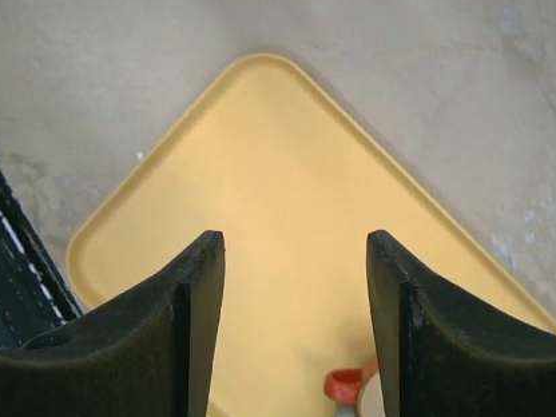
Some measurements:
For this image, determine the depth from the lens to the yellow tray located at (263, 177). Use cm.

35.8

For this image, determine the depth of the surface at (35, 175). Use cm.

37.9

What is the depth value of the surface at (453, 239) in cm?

35.0

